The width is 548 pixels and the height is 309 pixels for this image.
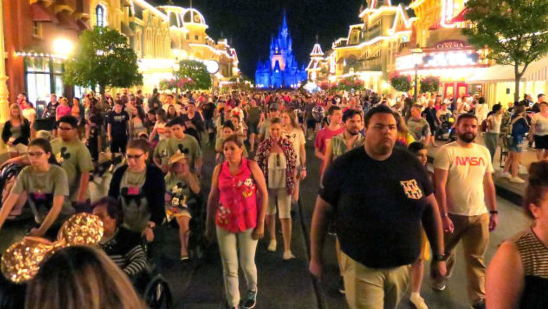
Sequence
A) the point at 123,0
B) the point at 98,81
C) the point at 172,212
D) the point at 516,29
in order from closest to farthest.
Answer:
1. the point at 172,212
2. the point at 516,29
3. the point at 98,81
4. the point at 123,0

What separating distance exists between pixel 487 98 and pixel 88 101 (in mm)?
24515

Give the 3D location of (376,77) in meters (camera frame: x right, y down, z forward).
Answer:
(13.10, -9.85, 75.81)

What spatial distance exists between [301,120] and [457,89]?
1593 centimetres

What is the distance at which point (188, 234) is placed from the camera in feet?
23.4

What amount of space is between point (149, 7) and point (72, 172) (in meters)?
51.8

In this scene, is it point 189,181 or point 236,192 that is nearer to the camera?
point 236,192

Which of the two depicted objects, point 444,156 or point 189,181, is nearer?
point 444,156

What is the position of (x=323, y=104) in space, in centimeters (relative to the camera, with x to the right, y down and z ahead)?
(227, -228, 2712)

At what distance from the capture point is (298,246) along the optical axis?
25.8ft

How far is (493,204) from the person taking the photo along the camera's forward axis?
18.6 ft

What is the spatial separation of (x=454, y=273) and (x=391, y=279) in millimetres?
3381

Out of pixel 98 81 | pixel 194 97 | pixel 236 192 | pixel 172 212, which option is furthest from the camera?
pixel 194 97

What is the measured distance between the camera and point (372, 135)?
12.4 ft

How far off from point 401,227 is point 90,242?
6.21 feet

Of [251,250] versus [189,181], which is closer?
[251,250]

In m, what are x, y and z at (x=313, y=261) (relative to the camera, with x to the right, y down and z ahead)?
(0.26, 0.71, 3.95)

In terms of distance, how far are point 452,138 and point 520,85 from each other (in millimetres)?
13826

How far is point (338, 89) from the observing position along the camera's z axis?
67.8 m

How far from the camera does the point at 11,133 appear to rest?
35.9 feet

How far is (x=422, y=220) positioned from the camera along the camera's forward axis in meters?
4.00

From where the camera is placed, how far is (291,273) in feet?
22.0

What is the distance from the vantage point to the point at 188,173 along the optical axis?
7.23 m
